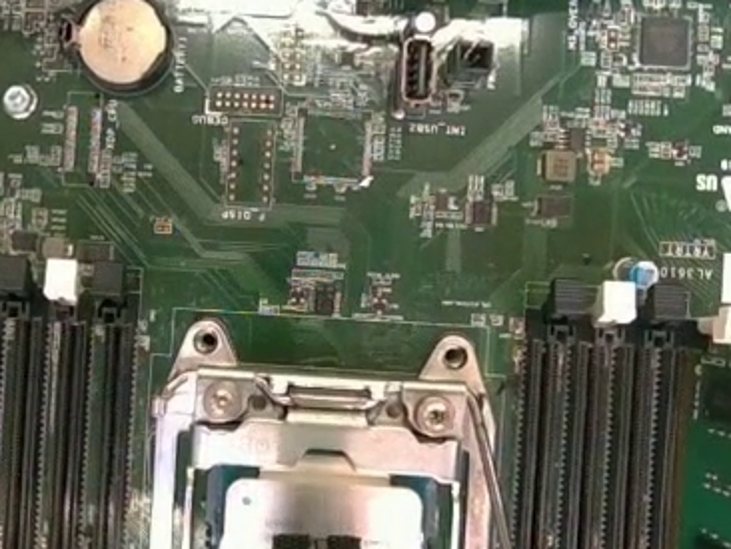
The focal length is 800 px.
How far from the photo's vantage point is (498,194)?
18.4 centimetres

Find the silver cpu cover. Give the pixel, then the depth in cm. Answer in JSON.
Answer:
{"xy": [238, 410], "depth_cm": 17.1}

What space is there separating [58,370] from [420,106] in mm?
100

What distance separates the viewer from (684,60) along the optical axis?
0.188 meters

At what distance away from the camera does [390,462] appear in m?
0.173

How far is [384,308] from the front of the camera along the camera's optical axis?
0.181m

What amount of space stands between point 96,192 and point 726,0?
15.0cm

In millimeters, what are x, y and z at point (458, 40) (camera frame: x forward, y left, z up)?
(174, -20, 51)

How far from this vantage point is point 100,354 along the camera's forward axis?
173mm

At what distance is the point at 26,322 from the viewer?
0.168 m

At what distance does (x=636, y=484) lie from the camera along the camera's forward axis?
183 millimetres

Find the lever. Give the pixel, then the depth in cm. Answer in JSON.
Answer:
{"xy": [500, 516], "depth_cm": 18.1}

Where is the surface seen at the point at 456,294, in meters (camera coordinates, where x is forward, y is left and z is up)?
(0.182, -0.020, -0.004)

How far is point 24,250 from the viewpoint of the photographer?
0.172m

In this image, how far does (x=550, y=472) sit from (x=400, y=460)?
0.113ft

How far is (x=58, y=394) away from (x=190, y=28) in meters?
0.088
